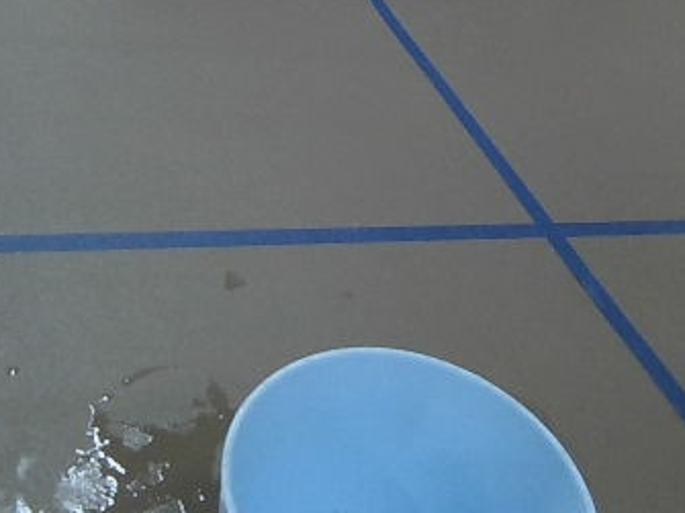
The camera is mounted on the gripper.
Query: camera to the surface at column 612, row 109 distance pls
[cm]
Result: Approximately 54.9cm
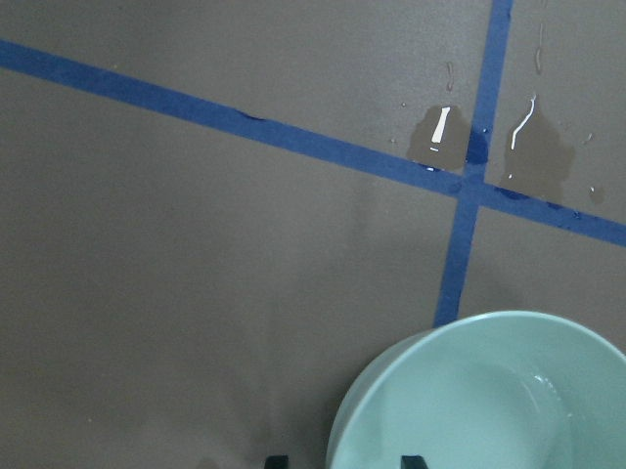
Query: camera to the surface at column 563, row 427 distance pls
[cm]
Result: Approximately 17.7cm
